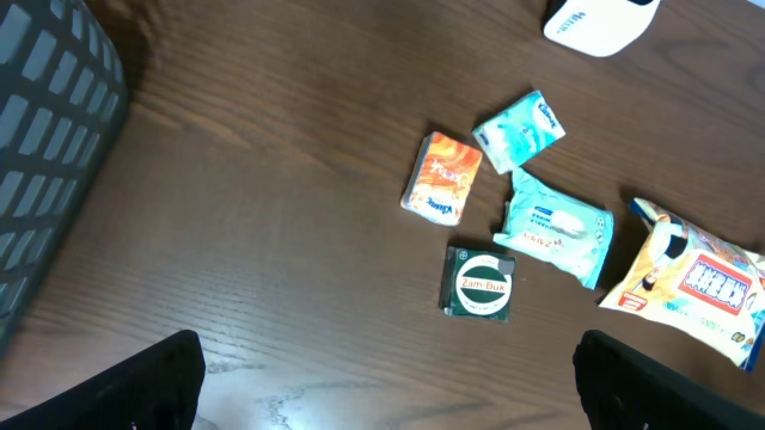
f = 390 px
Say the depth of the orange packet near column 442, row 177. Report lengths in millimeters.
It's 351mm away.
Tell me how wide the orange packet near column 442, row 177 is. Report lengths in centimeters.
Roughly 5.8cm.
